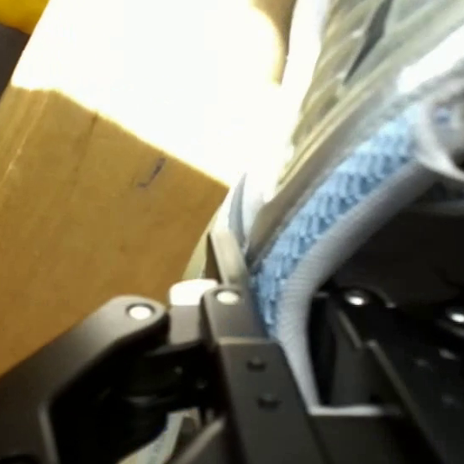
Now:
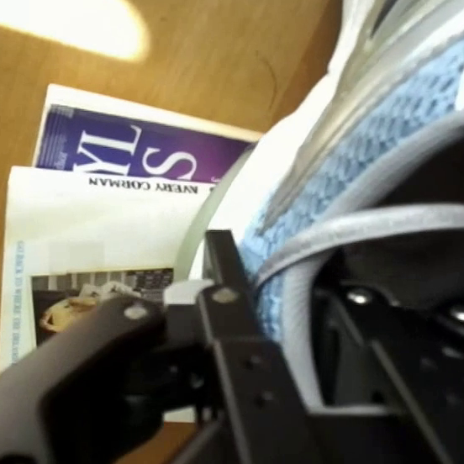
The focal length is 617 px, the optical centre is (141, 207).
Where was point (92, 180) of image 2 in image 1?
hidden
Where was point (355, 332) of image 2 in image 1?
on the gripper
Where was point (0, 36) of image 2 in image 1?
[193, 180]
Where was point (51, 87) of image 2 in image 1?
hidden
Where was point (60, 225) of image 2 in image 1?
hidden
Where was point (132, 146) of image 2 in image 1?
hidden
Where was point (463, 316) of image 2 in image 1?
on the gripper
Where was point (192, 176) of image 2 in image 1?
hidden
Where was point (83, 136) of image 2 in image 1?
hidden
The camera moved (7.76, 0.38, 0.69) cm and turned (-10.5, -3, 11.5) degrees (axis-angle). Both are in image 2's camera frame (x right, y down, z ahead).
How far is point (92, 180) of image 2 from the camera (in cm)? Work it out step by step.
In image 1: hidden, so can't triangulate
Estimated depth: about 21.7 cm
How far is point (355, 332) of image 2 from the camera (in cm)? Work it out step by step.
In image 1: it moves with the camera, so can't triangulate
Estimated depth: about 11.2 cm
